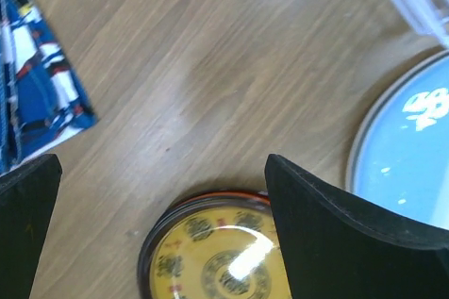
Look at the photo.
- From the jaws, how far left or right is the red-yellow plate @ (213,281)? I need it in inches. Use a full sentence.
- The left/right displacement of the red-yellow plate @ (213,281) relative to the tool tip is 1.4 inches to the right.
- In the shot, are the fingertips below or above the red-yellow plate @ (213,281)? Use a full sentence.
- In the shot, the fingertips are above the red-yellow plate @ (213,281).
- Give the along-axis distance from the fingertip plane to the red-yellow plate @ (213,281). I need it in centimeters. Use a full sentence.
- In the pointing direction, the distance still to close between the jaws and the red-yellow plate @ (213,281) is 0.8 centimeters.
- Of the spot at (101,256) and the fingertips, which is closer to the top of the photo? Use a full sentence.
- The fingertips are closer to the top edge than the spot at (101,256).
